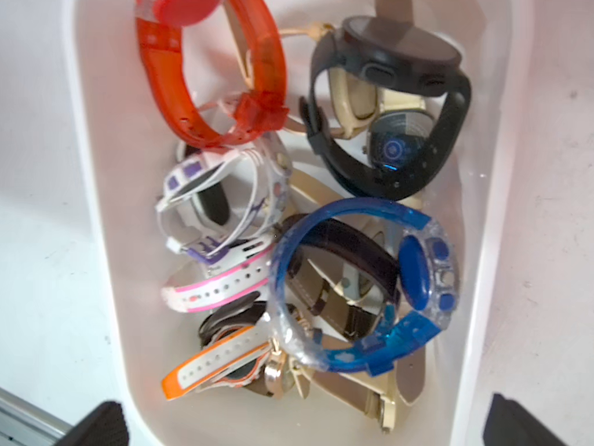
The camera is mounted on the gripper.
Query: Of right or left, which half of the picture contains the blue watch at <428, 275>?
Result: right
Query: Turning the camera which way, left or right, would succeed in moving the black watch at <389, 52> toward the centre of the frame?
Result: right
Query: With a dark bar growing down from the image's top, would the blue watch at <428, 275> stay uncovered longer than the black watch at <389, 52>?
Result: yes
Query: If the photo is trimmed a little at a time from the top, which of the blue watch at <428, 275> or the black watch at <389, 52> gets cut off first?
Result: the black watch
Query: Annotating this image, I draw a line starting at the blue watch at <428, 275> and ending at the gripper. Does it head left or right?
Result: left
